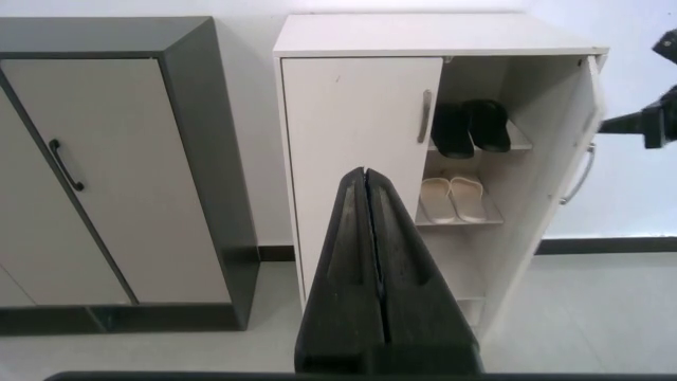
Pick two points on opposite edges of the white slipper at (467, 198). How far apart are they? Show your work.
Physical size ≈ 7.5 cm
Opposite edges: (452, 201), (482, 197)
Size in pixels = √((482 - 452)² + (201 - 197)²) = 30 px
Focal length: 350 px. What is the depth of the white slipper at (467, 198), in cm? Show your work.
Distance from the camera = focal length × physical size / size in pixels = 350 × 7.5 / 30 = 87.5 cm
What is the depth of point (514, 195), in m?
0.726
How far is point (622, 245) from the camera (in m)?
1.193
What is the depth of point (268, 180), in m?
0.954
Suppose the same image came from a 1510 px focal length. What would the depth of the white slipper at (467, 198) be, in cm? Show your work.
Distance from the camera = focal length × physical size / size in pixels = 1510 × 7.5 / 30 = 377.5 cm
